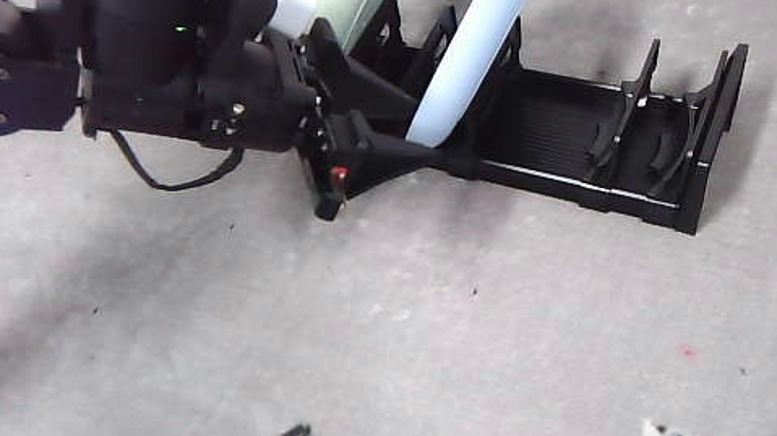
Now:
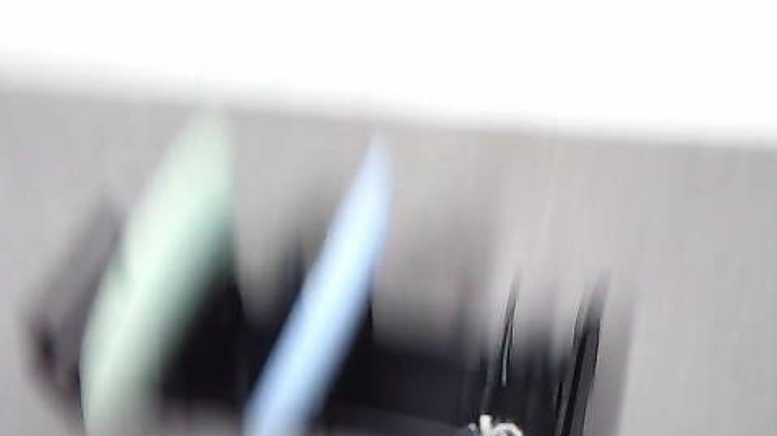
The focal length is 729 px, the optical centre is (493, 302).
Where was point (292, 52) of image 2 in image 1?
out of view
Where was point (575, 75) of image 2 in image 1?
out of view
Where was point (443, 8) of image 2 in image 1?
out of view
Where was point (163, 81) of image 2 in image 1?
out of view
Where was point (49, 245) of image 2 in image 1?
out of view
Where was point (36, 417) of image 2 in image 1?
hidden
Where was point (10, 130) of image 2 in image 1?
out of view
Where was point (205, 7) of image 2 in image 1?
out of view
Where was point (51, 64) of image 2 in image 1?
out of view
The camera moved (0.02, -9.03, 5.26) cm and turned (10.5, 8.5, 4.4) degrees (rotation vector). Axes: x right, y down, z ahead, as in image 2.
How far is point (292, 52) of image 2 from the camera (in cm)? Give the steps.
Match in image 1: out of view, so can't triangulate
Depth ≈ 79.2 cm
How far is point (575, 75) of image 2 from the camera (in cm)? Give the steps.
Match in image 1: out of view, so can't triangulate
Depth ≈ 74.2 cm
